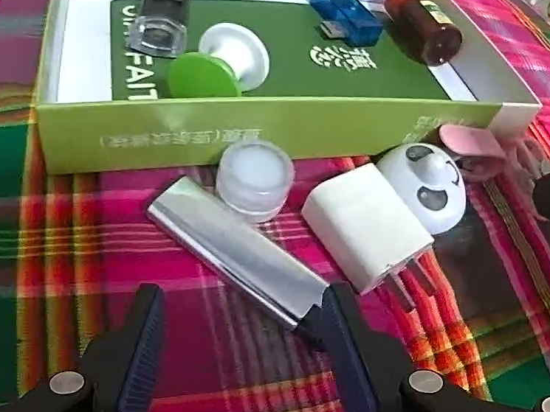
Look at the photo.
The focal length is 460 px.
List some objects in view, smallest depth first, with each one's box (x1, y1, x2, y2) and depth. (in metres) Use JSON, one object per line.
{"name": "silver metallic lighter", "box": [148, 177, 328, 349], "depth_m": 0.141}
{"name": "white power adapter", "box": [302, 164, 433, 293], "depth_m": 0.150}
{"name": "small clear round container", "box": [216, 140, 294, 224], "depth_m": 0.158}
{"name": "white panda figurine", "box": [377, 143, 467, 235], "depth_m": 0.170}

